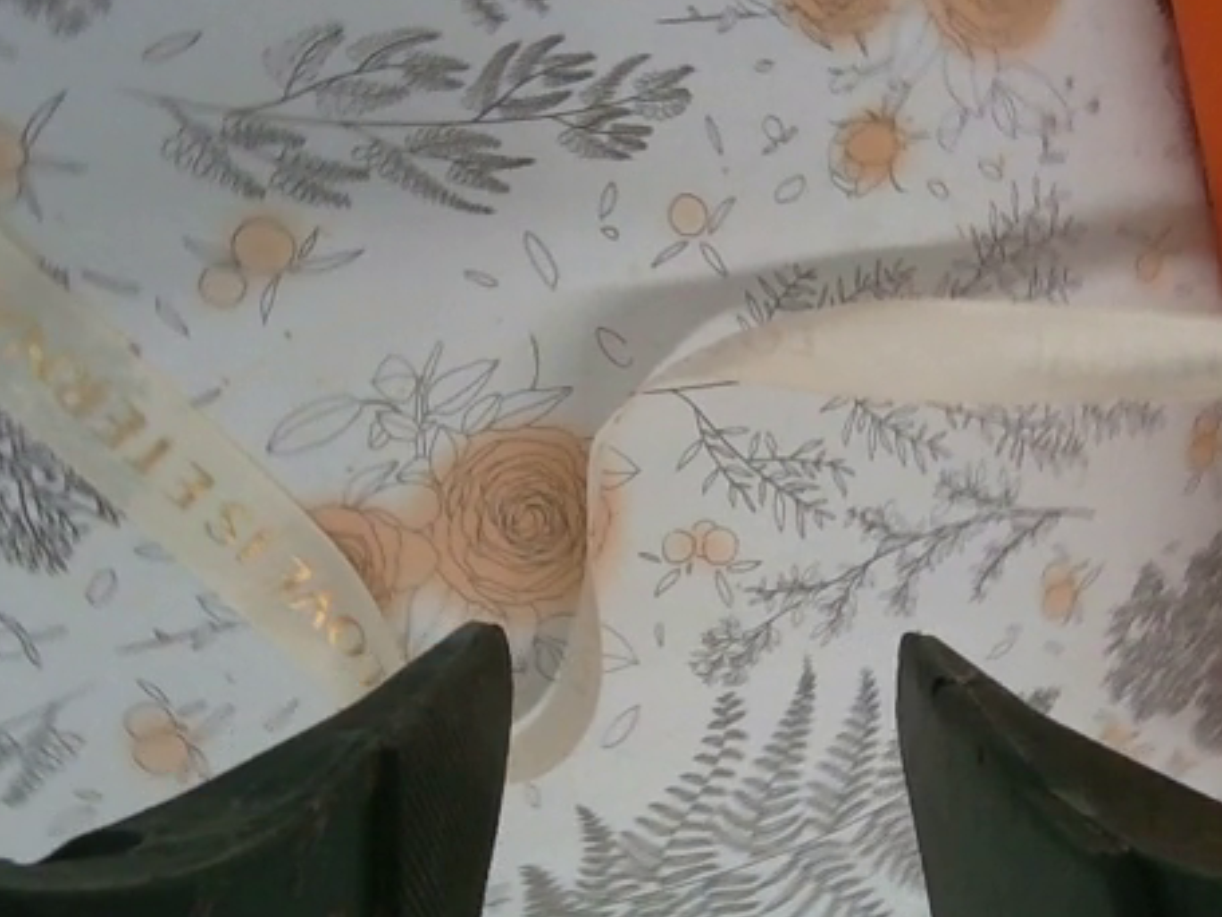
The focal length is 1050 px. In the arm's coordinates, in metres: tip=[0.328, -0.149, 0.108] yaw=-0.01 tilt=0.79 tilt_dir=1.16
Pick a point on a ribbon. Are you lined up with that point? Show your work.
Ribbon: at (1051, 355)
Where the gripper would land if lowered vertically: (550, 537)
Gap right in the image ~ 0.114 m
Gap up in the image ~ 0.040 m
Image right, in the arm's axes = (cos(yaw), sin(yaw)) = (cos(-0.01), sin(-0.01)) = (1.000, -0.010)
Image up, in the arm's axes = (-sin(yaw), cos(yaw)) = (0.010, 1.000)
Move = gap right * image right + gap up * image up = 0.114 * (1.000, -0.010) + 0.040 * (0.010, 1.000) = (0.114, 0.039) m
Goal = tip + move = (0.328, -0.149) + (0.114, 0.039) = (0.442, -0.110) m
Distance to move = sqrt(0.114**2 + 0.039**2) = 0.120 m
Lined up (within 0.02 m)? 0.120 >= 0.02, so no
